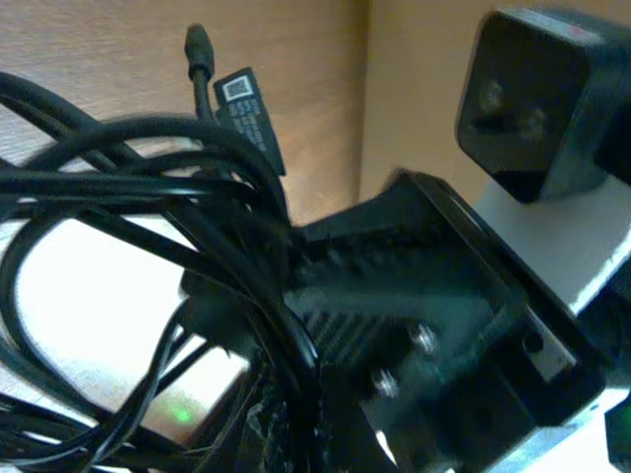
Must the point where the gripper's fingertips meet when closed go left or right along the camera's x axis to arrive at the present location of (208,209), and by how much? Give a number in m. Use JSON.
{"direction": "left", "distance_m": 0.022}

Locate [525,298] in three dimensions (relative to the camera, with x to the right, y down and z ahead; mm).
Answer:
(57, 17, 115)

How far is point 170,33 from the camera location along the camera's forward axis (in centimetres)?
32.8

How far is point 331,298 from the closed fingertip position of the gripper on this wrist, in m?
0.022

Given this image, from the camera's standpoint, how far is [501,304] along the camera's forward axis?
0.112 meters

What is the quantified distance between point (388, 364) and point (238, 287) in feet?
0.183

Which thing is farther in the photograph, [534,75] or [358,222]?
[358,222]

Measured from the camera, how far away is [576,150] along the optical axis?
106mm

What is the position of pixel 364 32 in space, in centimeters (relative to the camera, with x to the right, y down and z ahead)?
(8.4, -34.8, 72.5)

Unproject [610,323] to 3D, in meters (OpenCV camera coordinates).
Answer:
(0.101, 0.030, 0.146)

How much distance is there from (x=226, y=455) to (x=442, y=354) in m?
0.079

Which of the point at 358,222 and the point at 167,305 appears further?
the point at 167,305

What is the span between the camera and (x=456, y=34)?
0.721 meters

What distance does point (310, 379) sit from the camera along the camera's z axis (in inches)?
3.40

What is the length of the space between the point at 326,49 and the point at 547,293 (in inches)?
21.72

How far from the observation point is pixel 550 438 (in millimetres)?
117

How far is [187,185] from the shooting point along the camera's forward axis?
0.090 m

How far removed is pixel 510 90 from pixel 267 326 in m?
0.090

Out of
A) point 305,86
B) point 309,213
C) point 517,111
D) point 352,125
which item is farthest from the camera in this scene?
point 352,125

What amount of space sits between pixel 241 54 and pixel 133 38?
5.37 inches

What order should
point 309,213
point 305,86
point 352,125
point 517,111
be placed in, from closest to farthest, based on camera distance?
point 517,111, point 305,86, point 309,213, point 352,125

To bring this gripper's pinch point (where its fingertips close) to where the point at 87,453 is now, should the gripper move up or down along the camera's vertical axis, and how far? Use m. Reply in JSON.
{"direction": "down", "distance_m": 0.035}

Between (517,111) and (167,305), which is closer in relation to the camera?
(517,111)

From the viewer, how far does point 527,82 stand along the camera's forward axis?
10.9 centimetres

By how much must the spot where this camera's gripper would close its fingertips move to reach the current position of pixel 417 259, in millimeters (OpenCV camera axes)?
(30, -27, 25)

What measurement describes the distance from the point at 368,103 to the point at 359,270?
76.4 cm

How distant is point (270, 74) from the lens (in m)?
0.473
